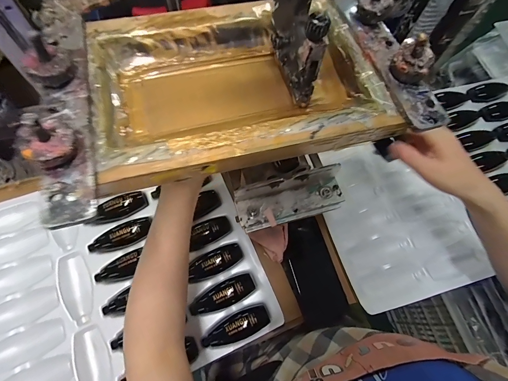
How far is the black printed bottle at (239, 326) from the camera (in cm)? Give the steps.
Edge pixels: (201, 344), (267, 311)
True span ≈ 10.7 cm
Span in pixels = √((267 − 201)² + (344 − 311)²) = 74 px
Focal length ≈ 280 px
Depth = focal length × true span / span in pixels = 280 × 10.7 / 74 = 40.5 cm
